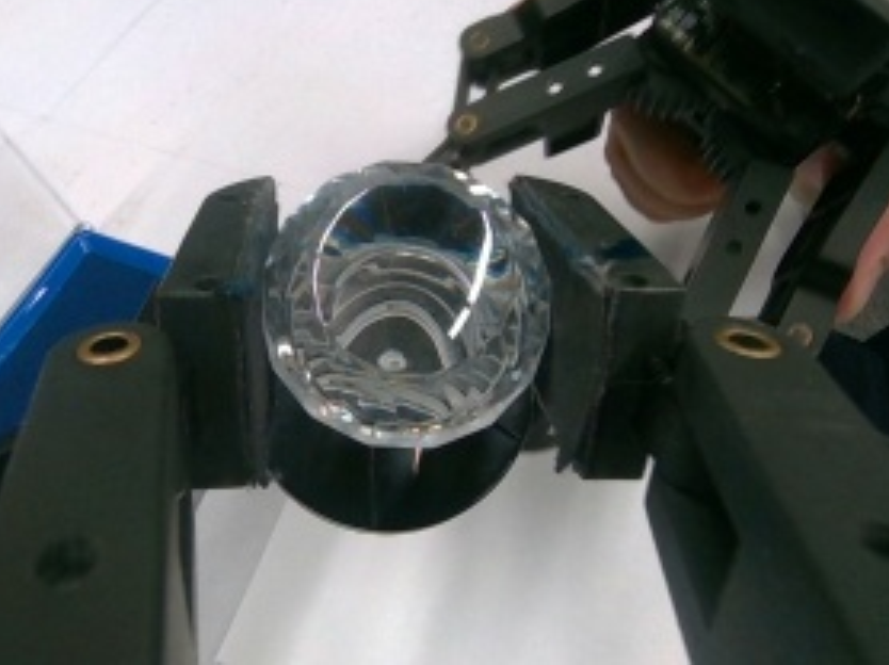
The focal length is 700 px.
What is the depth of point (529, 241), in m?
0.10
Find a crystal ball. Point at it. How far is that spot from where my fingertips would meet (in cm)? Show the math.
Where the fingertips would meet: pixel (389, 251), depth ≈ 10.8 cm
Crystal ball: pixel (407, 292), depth ≈ 9.9 cm
Ahead = object depth − fingertip depth = 9.9 − 10.8 = -0.9 cm
Right of the fingertips ≈ 0.2 cm
Down from the fingertips ≈ 0.6 cm
Distance = √(ahead² + right² + down²) = √((-0.9)² + 0.2² + 0.6²) = 1.1 cm
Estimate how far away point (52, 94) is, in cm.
34.1
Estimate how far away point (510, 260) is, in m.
0.10
